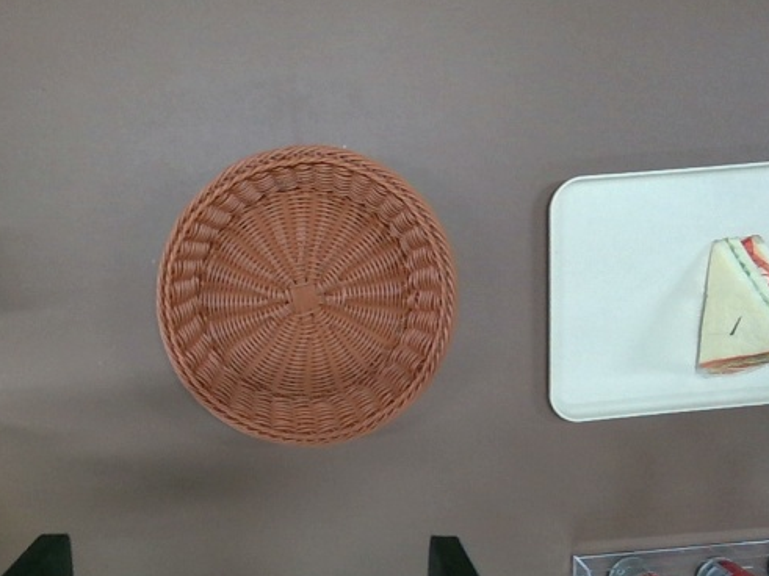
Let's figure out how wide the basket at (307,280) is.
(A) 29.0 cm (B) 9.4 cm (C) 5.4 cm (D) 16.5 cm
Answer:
(A) 29.0 cm
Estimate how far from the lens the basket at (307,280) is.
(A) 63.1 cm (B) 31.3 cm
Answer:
(A) 63.1 cm
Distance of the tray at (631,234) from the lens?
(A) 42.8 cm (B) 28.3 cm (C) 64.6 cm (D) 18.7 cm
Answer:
(C) 64.6 cm
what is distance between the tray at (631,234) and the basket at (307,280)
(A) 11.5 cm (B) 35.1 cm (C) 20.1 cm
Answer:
(B) 35.1 cm
